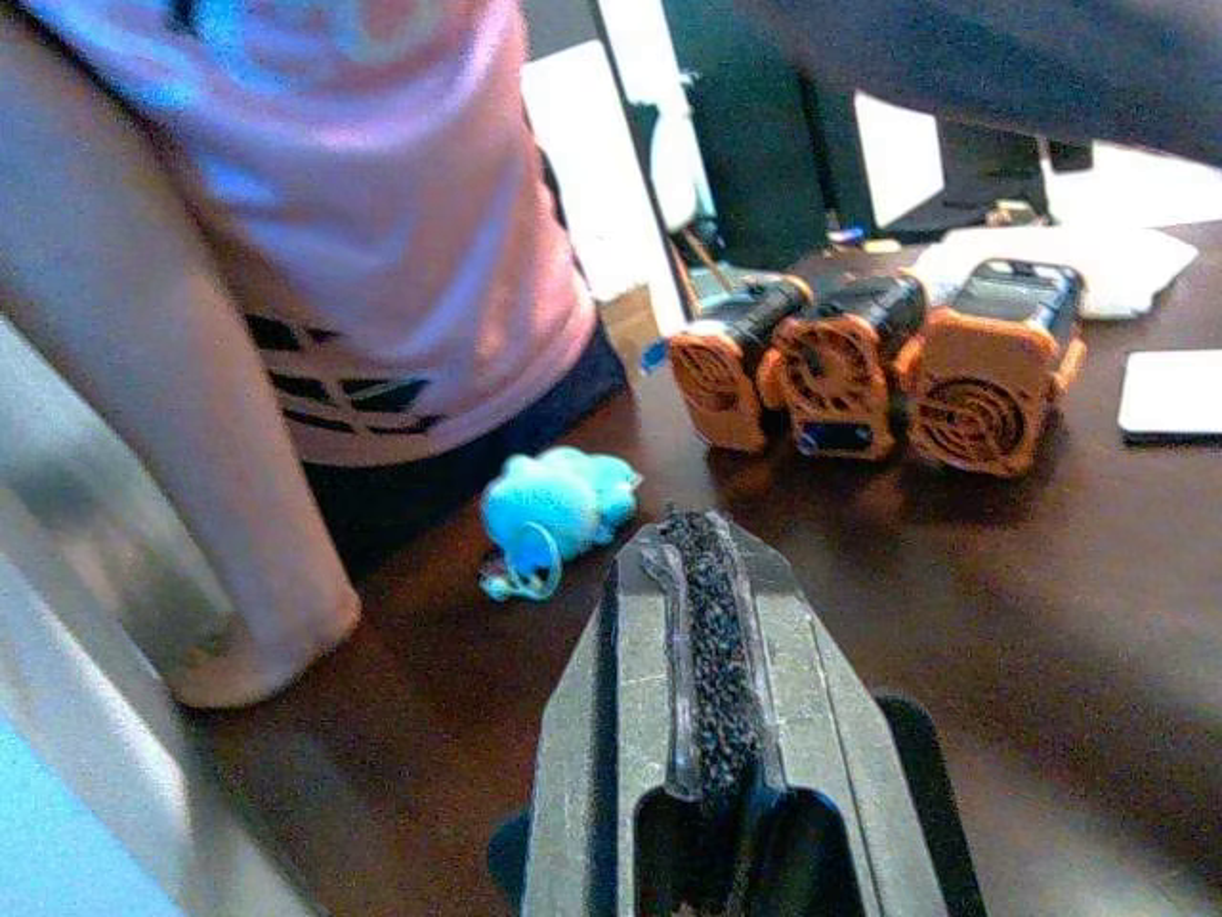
| true width of the small blue plush keychain | 8.3 centimetres |
| the dark brown table depth | 32.6 centimetres |
| depth at the small blue plush keychain | 45.4 centimetres |
| depth reading for the pink shirt | 44.2 centimetres |
